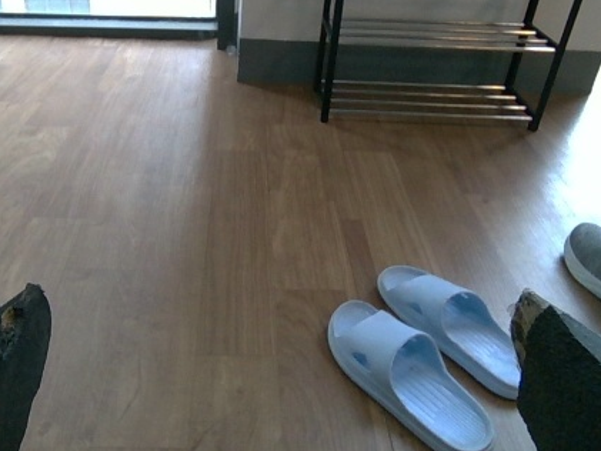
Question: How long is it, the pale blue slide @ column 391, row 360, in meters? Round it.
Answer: The longest visible dimension of the pale blue slide @ column 391, row 360 is 0.23 m.

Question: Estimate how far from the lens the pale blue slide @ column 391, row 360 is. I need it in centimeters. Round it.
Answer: The z-distance from the camera to the pale blue slide @ column 391, row 360 is 65 cm.

